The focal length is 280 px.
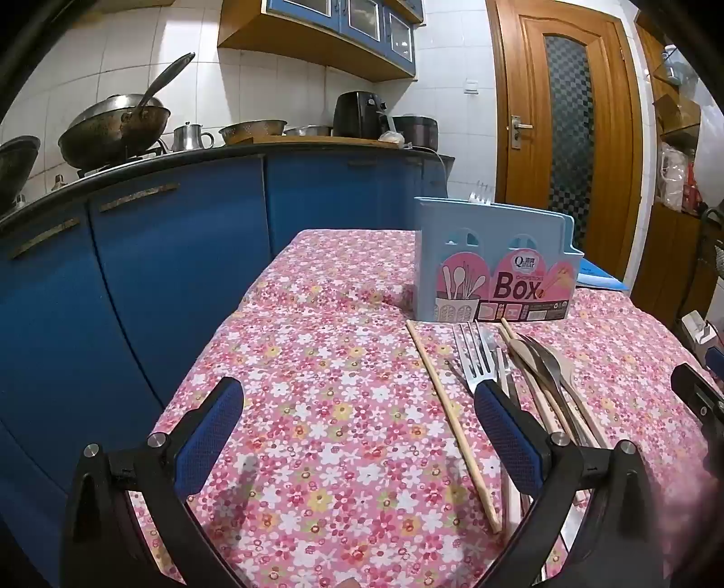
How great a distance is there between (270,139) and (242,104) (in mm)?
633

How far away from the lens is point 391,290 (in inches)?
12.26

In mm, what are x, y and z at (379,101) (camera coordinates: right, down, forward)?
(86, -923, 1039)

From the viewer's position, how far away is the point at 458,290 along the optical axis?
245mm

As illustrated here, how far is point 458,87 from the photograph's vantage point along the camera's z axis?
1.169 m

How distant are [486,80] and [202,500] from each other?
1.817 m

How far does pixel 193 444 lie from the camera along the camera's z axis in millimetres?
63

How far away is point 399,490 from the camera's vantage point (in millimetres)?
116

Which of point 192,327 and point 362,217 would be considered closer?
point 192,327

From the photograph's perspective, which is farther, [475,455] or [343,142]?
[343,142]

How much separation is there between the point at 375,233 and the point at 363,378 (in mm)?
388

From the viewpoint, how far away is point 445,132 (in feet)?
4.426

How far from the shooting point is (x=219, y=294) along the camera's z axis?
1.754 feet

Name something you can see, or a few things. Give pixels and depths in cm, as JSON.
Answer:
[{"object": "flowered tablecloth", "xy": [316, 362], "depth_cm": 20.8}, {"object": "blue cabinets", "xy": [135, 280], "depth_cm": 36.9}, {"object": "single chopstick", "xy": [452, 425], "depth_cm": 15.0}]

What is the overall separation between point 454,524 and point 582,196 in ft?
5.177

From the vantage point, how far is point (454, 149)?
4.504ft

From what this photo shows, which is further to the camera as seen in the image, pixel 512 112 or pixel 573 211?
pixel 573 211

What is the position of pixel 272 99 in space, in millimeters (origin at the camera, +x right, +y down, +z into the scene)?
(-390, -887, 938)
